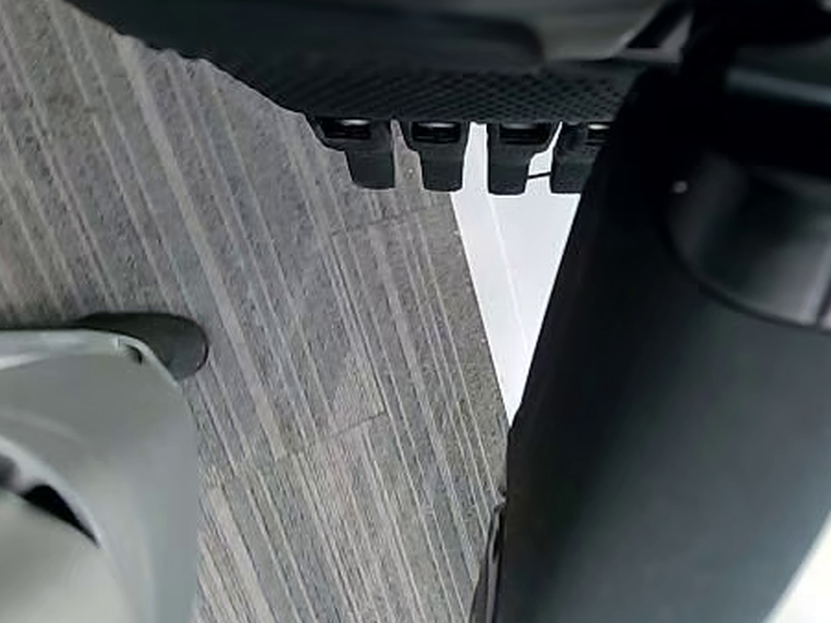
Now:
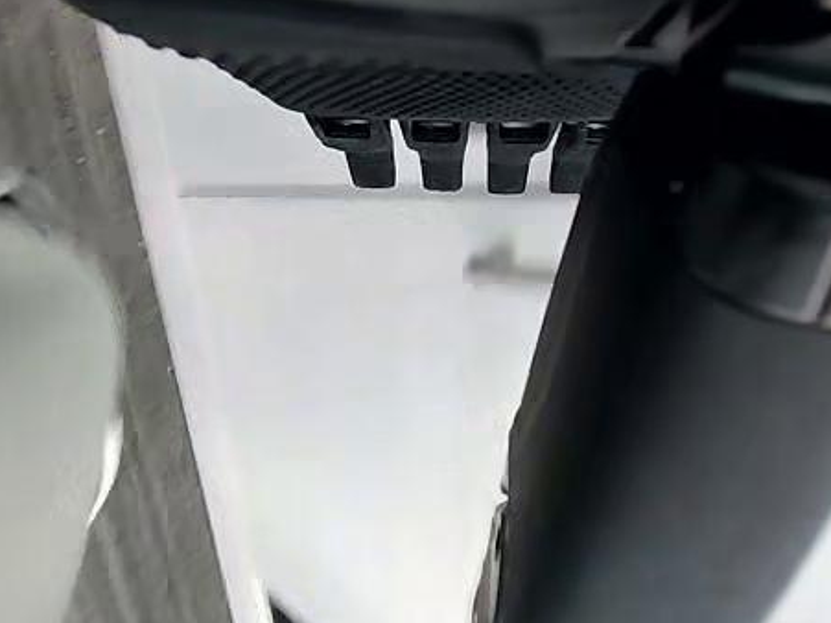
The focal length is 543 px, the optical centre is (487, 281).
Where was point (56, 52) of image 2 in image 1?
hidden
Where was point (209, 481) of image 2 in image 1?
hidden
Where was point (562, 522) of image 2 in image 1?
on the gripper
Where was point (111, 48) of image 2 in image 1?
hidden
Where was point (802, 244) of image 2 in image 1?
on the gripper
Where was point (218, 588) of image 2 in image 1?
hidden
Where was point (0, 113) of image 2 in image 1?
hidden
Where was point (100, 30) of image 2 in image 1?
hidden
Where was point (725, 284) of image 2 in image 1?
on the gripper
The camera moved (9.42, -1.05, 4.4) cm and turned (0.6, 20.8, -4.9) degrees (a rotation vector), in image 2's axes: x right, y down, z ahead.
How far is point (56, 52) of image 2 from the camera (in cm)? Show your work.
Same point in image 1: hidden, so can't triangulate
Depth ≈ 51.5 cm
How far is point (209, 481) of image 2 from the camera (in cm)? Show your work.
Same point in image 1: hidden, so can't triangulate
Depth ≈ 65.1 cm
